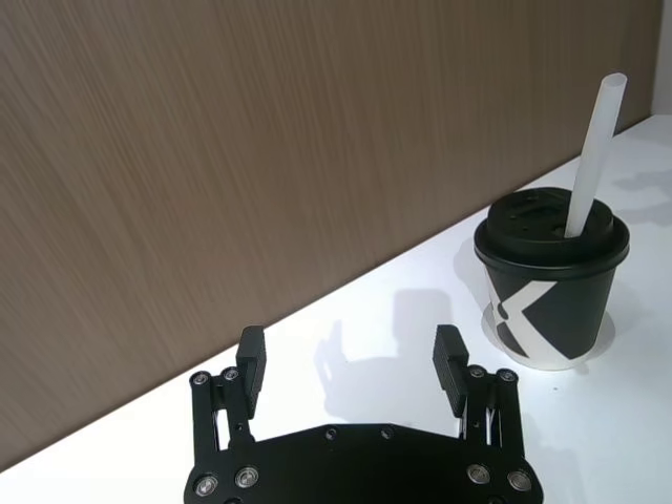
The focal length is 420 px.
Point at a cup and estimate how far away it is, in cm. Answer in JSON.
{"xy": [549, 280], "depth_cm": 24.0}
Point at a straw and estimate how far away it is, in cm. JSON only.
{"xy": [580, 207], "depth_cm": 22.4}
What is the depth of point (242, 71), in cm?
32.1
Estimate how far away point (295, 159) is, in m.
0.370
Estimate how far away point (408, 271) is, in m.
0.443
